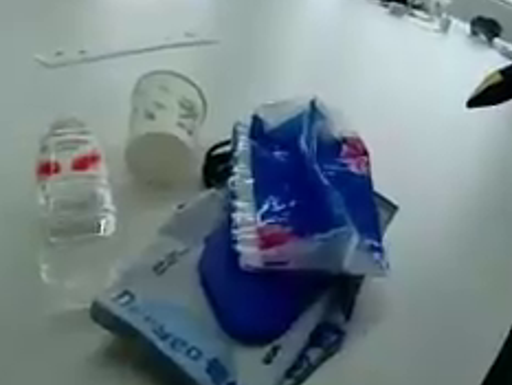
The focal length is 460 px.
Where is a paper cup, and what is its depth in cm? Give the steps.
Position in the image: (165, 102)
Opposite edges: (131, 124), (198, 132)
Size in the image = √((198 − 131)² + (132 − 124)²) = 67 px
True size ≈ 5.4 cm
Distance = focal length × true size / size in the image = 460 × 5.4 / 67 = 37.1 cm
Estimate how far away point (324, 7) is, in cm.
112.5
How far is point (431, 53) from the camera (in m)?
0.969
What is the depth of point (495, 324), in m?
0.304
